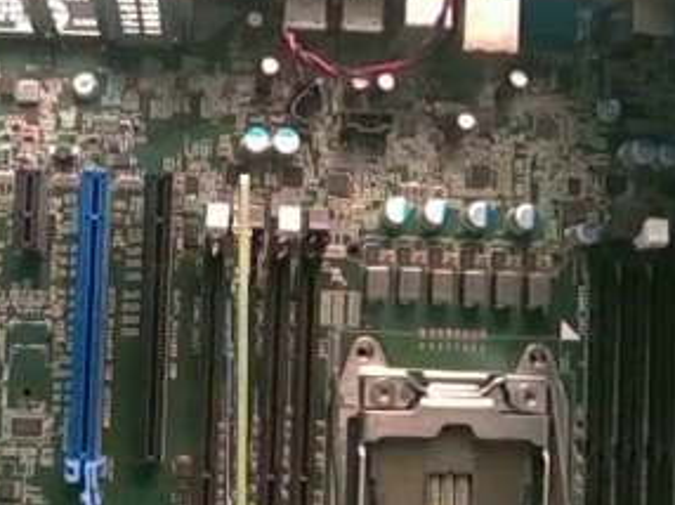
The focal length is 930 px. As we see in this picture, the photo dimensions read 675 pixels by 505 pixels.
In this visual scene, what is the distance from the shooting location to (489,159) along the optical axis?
318 millimetres

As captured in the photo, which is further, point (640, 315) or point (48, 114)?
point (640, 315)

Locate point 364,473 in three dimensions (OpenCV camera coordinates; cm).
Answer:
(0.8, 7.0, 29.4)

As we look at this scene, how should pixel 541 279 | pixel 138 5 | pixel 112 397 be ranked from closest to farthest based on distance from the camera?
pixel 138 5 < pixel 112 397 < pixel 541 279

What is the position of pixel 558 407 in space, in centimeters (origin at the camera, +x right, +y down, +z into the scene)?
(7.0, 5.0, 31.0)

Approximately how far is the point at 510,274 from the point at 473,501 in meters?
0.07

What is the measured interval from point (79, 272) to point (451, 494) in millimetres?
138

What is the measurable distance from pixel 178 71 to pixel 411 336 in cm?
11.5

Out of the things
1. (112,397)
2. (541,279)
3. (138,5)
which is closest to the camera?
(138,5)

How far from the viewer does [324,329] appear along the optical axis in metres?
0.30

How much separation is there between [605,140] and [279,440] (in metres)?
0.15

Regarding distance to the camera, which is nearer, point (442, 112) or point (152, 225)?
point (152, 225)

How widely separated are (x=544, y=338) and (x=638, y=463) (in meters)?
0.05

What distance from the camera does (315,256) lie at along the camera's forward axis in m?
0.30

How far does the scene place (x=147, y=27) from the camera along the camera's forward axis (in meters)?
0.28

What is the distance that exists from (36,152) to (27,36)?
0.04m

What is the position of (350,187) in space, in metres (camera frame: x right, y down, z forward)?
(0.003, -0.021, 0.309)

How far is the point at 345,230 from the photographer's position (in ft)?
1.01

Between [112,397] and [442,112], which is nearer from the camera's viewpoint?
[112,397]

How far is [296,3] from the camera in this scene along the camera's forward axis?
295mm

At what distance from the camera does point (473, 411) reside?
0.30 meters

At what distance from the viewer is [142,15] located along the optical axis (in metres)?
0.28

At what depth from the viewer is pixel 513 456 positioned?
12.02 inches
